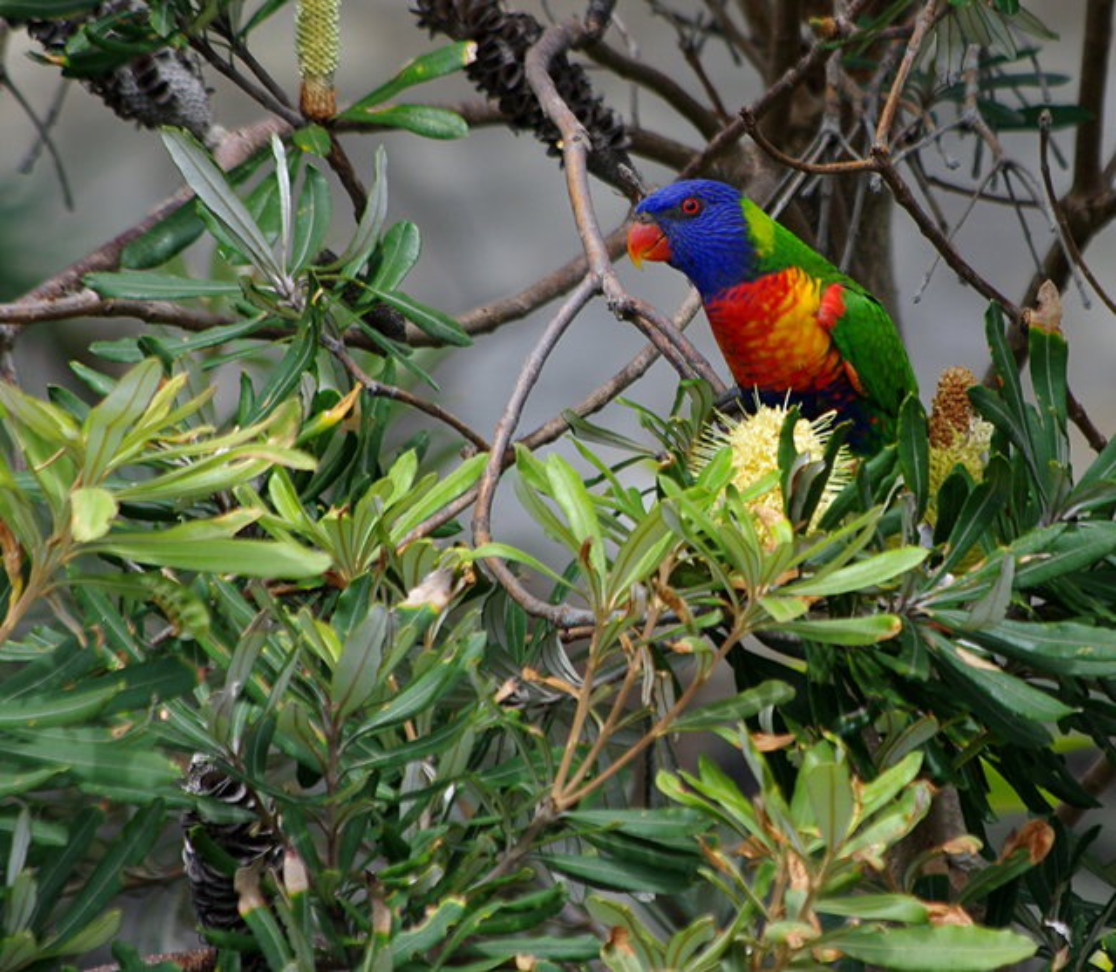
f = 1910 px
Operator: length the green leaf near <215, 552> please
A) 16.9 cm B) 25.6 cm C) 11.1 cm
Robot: C)
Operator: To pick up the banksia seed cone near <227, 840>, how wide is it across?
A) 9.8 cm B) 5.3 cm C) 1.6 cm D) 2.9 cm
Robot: B)
